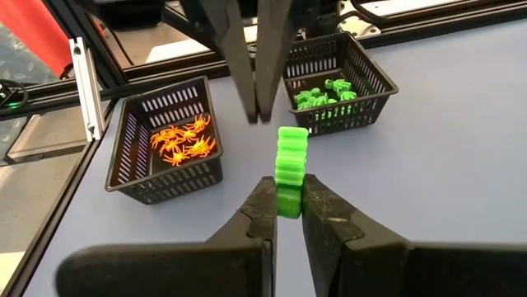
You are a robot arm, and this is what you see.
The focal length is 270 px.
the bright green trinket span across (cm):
1.1
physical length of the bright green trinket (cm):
3.4
